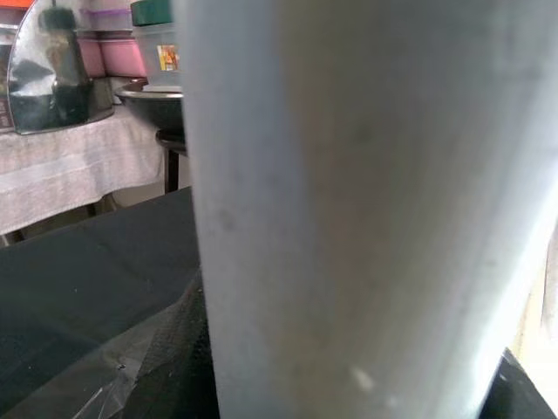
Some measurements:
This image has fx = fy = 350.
The distance from the camera to the spot at pixel 98,78 is 96.1 cm.
Comparing how far the spot at pixel 50,140 and the spot at pixel 347,106 are from the camera, the nearer is the spot at pixel 347,106.
Of the spot at pixel 458,286 and the spot at pixel 17,78, the one sitting further away is the spot at pixel 17,78.
